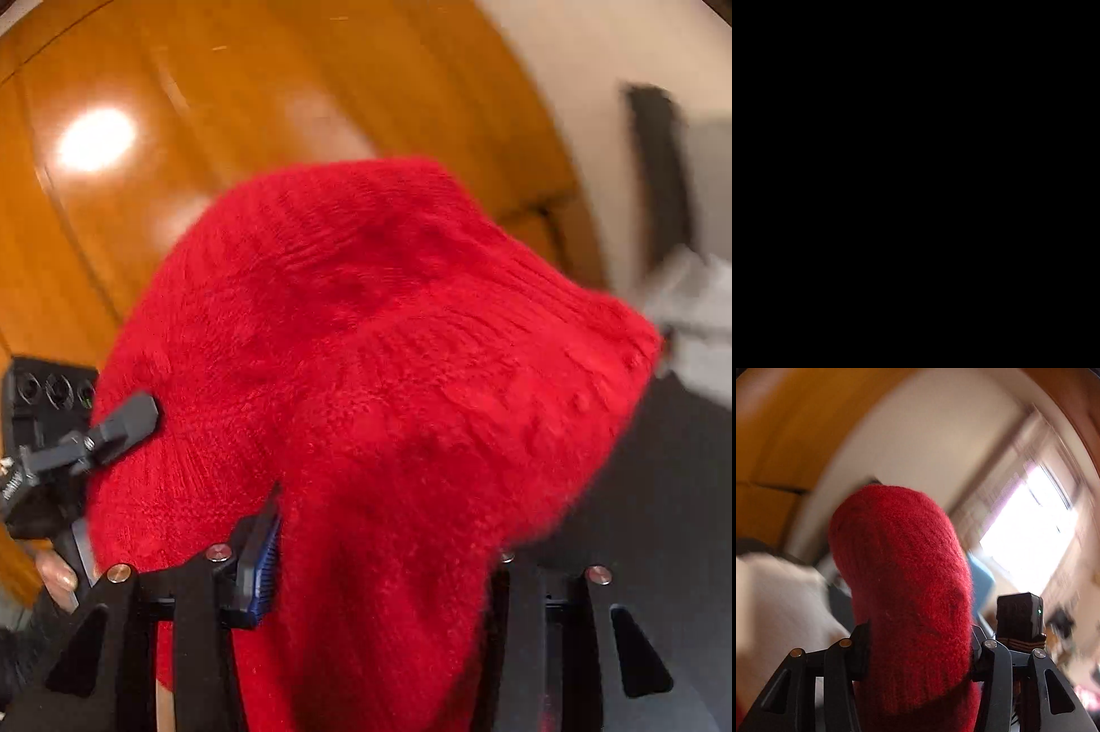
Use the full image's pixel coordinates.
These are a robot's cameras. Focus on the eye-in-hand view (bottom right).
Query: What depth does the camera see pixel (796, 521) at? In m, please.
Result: 1.060 meters
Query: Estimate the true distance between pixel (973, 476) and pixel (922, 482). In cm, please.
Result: 45.4 centimeters
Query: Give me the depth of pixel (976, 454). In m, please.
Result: 1.304 meters
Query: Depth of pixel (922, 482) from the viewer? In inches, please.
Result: 51.9 inches
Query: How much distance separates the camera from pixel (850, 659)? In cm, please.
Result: 7.1 centimeters
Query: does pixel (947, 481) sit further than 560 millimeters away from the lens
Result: yes
